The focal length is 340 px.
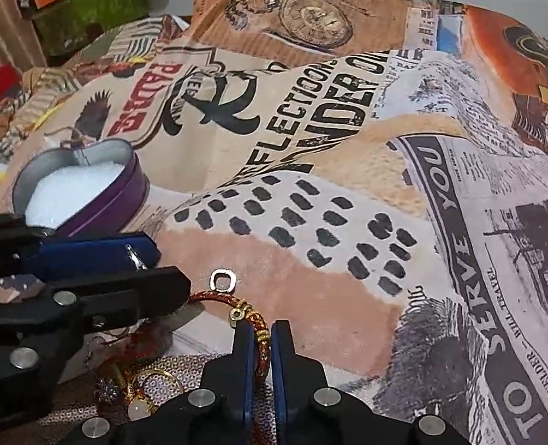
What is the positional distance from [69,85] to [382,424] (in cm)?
101.8

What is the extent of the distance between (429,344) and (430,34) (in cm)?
64.0

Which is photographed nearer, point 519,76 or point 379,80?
point 379,80

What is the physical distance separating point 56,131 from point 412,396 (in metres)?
0.34

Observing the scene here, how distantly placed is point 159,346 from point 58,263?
0.175ft

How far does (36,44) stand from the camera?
4.132ft

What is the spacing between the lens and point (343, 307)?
0.428ft

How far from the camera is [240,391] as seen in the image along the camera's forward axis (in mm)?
79

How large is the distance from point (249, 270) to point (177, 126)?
0.18 m

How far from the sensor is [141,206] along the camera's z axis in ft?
0.74

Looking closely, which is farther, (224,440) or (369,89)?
(369,89)

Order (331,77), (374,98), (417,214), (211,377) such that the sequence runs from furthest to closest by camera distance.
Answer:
(331,77) > (374,98) > (417,214) > (211,377)

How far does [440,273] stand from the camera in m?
0.14

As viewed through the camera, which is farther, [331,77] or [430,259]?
[331,77]

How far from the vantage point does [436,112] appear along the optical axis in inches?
8.77

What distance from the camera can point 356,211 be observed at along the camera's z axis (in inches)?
6.30

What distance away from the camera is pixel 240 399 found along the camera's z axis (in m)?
0.08

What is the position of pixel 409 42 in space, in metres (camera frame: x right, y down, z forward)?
(0.245, -0.328, 0.512)

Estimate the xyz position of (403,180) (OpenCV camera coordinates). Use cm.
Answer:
(6.9, -2.3, 17.0)

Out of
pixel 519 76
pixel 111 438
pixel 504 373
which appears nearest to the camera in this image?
pixel 111 438

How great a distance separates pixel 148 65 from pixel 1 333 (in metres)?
0.35

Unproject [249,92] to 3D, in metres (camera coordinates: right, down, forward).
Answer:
(-0.020, -0.113, 0.278)

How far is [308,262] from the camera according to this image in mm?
145
